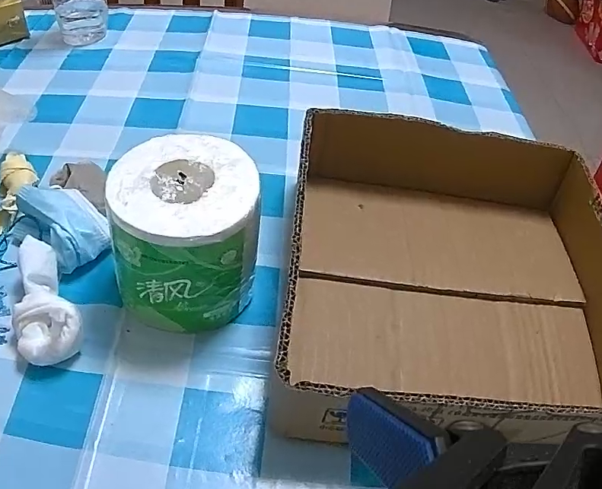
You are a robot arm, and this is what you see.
more distant of the toilet roll @ 183,242 / the cardboard box @ 598,223 = cardboard box
the toilet roll @ 183,242 / the surface at 473,302 distance (centimeters) = 22
distance camera to the surface at 46,487 (centimeters) = 29
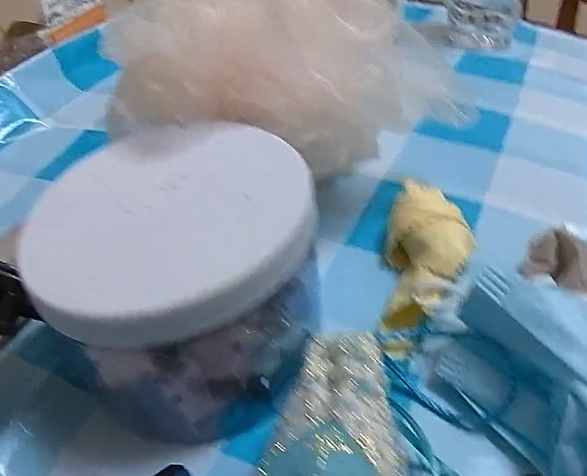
more distant of the surface at 547,458 / the crumpled yellow cloth @ 428,242 = crumpled yellow cloth @ 428,242
the white-lidded jar @ 167,242 / the crumpled yellow cloth @ 428,242 distance (centimeters) = 11
distance camera to the white-lidded jar @ 167,242 (centimeters) = 15
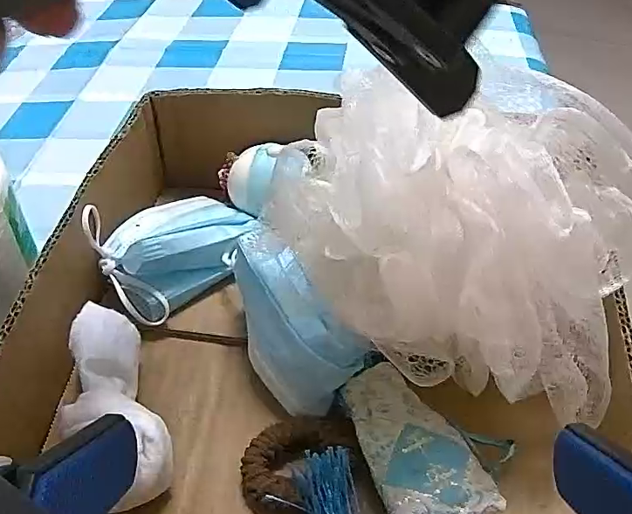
more distant of the white rolled cloth @ 109,375 / the open cardboard box @ 188,121 = open cardboard box
the blue pouch @ 423,462 / the white rolled cloth @ 109,375 distance (centimeters) = 14
distance camera to the blue pouch @ 423,462 (centimeters) = 24
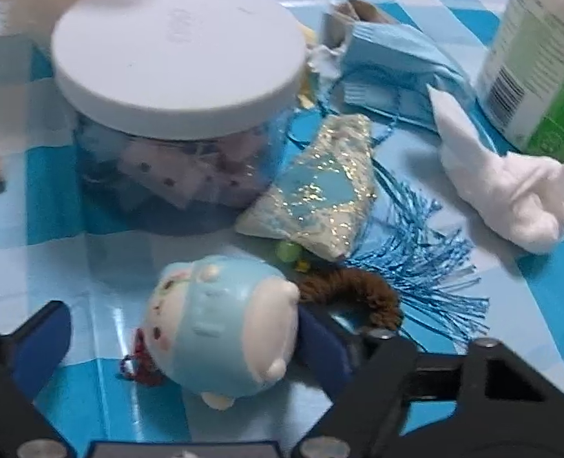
more distant of the surface at 541,354 / the white-lidded jar @ 177,112 = surface at 541,354
the surface at 541,354 / the small light-blue squishy toy @ 222,331 distance (centimeters) = 16
distance camera to the small light-blue squishy toy @ 222,331 (centimeters) = 12
